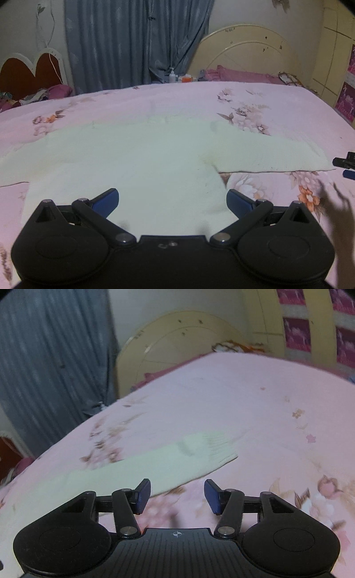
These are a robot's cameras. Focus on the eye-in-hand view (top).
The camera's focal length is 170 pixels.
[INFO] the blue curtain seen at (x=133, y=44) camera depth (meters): 1.197
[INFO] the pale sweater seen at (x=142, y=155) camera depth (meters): 0.303
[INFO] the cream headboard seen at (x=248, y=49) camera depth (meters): 1.381
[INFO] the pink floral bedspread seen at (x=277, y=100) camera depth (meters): 0.519
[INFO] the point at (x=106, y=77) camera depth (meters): 1.351
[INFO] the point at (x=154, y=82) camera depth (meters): 1.452
